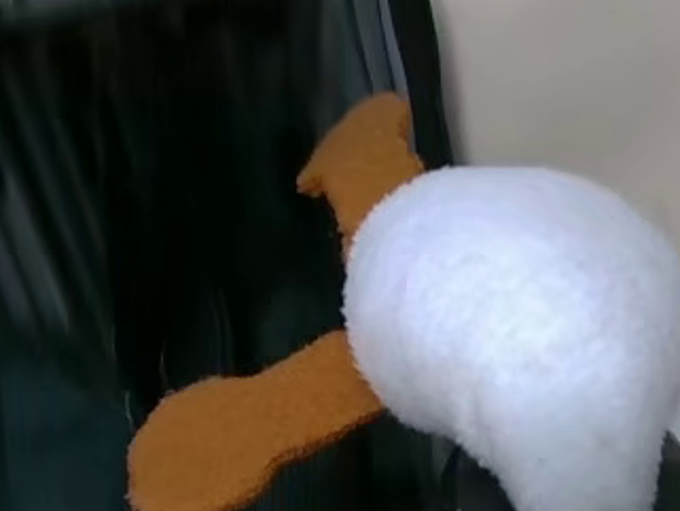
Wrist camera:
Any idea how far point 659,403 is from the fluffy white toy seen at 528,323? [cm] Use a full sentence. The segment joining point 659,403 and the fluffy white toy seen at 528,323 has a length of 1.3 cm.
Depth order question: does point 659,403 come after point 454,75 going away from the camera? no
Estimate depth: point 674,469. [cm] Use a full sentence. The distance from the camera to point 674,469 is 6.6 cm.
